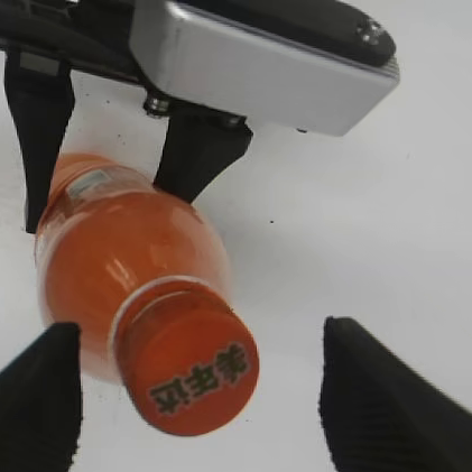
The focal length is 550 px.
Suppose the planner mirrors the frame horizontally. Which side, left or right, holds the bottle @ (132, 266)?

Right

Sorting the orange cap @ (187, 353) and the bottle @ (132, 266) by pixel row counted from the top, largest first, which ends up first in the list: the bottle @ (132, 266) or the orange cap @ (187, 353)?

The orange cap

